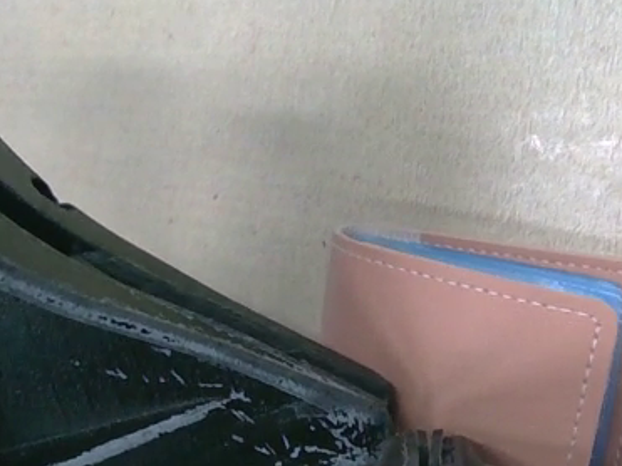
### Please determine whether the surface at (196, 181) is closer to the camera than the surface at (31, 212).
(A) Yes (B) No
B

### How far would I have to move to get from the surface at (446, 207) to the surface at (329, 190) in a straight line?
(A) 7 centimetres (B) 30 centimetres (C) 15 centimetres (D) 3 centimetres
D

### So how far away from us is the surface at (215, 138) in this picture?
(A) 21 centimetres (B) 36 centimetres
A

